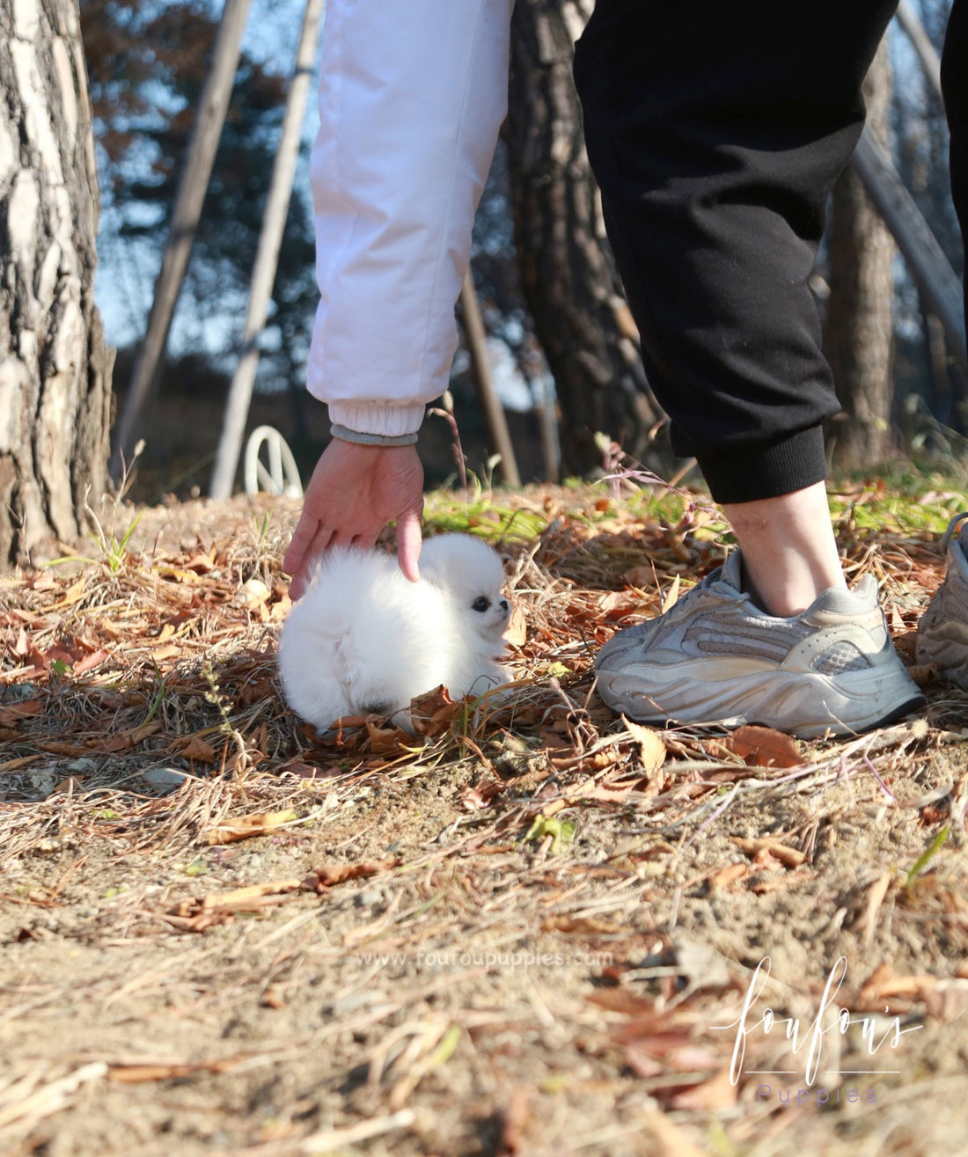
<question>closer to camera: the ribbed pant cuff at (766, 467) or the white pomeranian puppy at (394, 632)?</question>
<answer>ribbed pant cuff</answer>
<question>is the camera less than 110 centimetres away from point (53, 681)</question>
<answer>no</answer>
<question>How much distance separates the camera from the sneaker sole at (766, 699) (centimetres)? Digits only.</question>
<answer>126</answer>
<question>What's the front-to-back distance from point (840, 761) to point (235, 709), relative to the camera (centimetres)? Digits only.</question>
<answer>30</answer>
